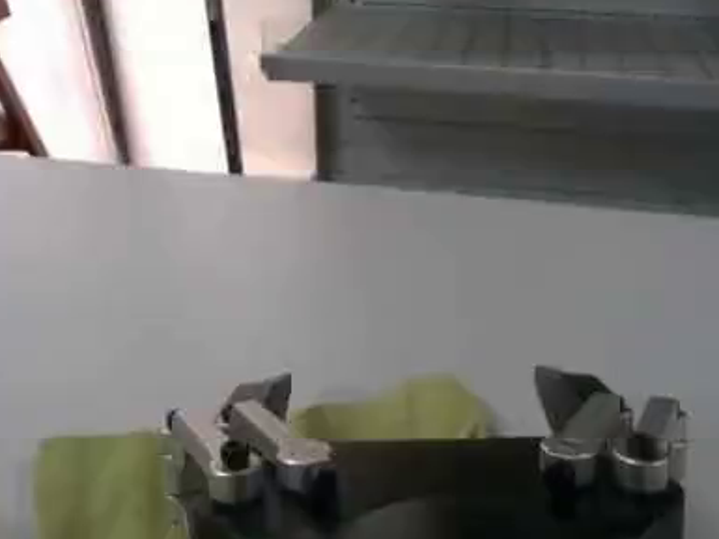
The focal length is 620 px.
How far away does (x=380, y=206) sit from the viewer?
1.241ft

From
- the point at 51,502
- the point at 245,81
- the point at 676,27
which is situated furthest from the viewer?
the point at 245,81

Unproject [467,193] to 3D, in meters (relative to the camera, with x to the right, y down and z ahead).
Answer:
(0.237, -0.167, 1.336)

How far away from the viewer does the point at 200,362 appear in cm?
26.3

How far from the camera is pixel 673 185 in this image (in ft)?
3.98

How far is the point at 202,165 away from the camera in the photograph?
1.79 m

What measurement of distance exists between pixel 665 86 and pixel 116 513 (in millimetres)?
848

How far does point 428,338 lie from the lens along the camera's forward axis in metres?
0.27

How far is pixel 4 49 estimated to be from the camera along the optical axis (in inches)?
70.80

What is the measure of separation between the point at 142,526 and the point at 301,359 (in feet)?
0.29

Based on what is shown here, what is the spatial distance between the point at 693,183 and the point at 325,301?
45.41 inches

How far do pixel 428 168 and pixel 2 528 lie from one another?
3.950 ft

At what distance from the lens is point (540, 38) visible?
98.3 centimetres

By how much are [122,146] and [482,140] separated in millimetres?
1102

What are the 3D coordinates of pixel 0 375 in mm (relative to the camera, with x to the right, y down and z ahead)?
(-144, 43, 260)

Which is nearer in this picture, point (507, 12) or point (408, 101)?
point (507, 12)

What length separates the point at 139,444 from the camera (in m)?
0.23

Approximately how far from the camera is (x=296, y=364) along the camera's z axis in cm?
25.9

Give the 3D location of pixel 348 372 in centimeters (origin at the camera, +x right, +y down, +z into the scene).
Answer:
(-0.4, 4.2, 25.5)

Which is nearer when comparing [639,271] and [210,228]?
[639,271]

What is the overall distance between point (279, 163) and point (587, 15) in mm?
845

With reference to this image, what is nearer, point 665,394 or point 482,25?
point 665,394

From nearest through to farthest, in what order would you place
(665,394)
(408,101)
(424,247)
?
1. (665,394)
2. (424,247)
3. (408,101)
